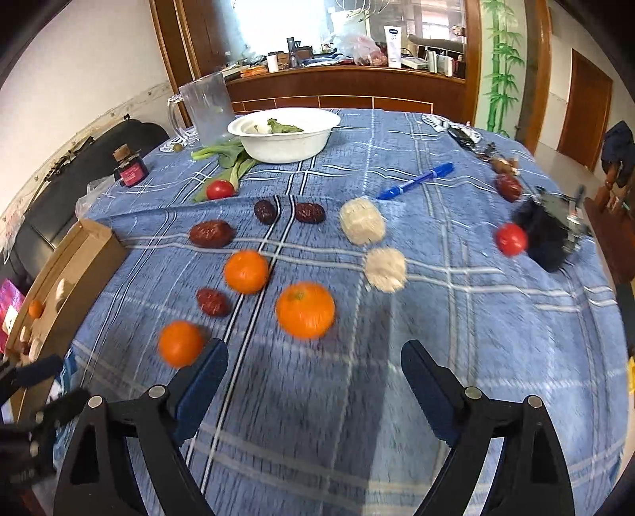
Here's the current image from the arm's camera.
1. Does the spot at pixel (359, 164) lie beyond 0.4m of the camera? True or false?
False.
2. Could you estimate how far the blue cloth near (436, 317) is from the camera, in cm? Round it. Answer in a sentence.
The range from the camera to the blue cloth near (436, 317) is 15cm.
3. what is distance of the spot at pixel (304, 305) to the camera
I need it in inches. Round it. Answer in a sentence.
Looking through the camera, the spot at pixel (304, 305) is about 6in away.
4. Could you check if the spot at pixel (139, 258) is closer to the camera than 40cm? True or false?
True.
